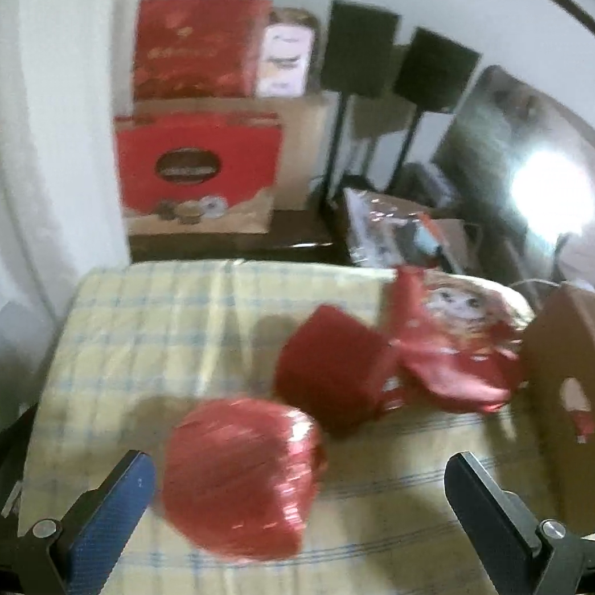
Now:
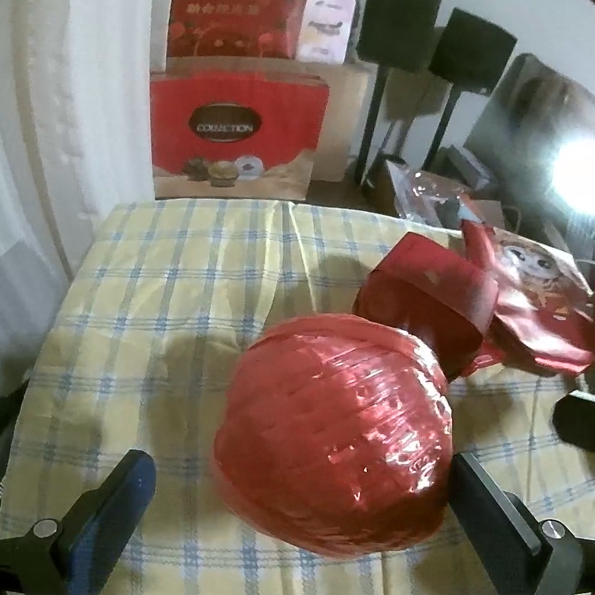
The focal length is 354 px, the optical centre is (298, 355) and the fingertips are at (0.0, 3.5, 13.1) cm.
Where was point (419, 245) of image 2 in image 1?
[326, 318]
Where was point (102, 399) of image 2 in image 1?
[88, 447]
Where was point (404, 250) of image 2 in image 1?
[313, 324]
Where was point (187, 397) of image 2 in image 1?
[149, 446]
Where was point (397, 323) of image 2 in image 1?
[299, 392]
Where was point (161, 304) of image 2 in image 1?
[129, 368]
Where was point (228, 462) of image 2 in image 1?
[166, 505]
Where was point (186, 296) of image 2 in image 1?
[148, 361]
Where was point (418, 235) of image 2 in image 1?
[330, 305]
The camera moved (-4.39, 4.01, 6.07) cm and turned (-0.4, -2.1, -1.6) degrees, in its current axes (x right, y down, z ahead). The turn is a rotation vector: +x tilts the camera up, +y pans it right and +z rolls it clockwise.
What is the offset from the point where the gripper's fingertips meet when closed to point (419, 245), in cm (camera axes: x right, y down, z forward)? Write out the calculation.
In image 1: (326, 318)
Lens distortion: too large to triangulate
Depth by eye ≈ 21.1 cm
Right of the camera ≈ 7.8 cm
Down from the camera ≈ -7.1 cm
Offset = (right, down, depth) - fingertips = (7.8, -7.1, 21.1) - (0.0, 3.5, 13.1) = (7.8, -10.6, 8.0) cm
Would the fingertips close on that exact spot? no
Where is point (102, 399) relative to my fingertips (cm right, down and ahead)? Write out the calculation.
In image 1: (88, 447)
Lens distortion: too large to triangulate
Depth by eye ≈ 18.4 cm
Right of the camera ≈ -11.6 cm
Down from the camera ≈ 2.6 cm
Offset = (right, down, depth) - fingertips = (-11.6, 2.6, 18.4) - (0.0, 3.5, 13.1) = (-11.6, -0.9, 5.3) cm
Would the fingertips close on that exact spot? no
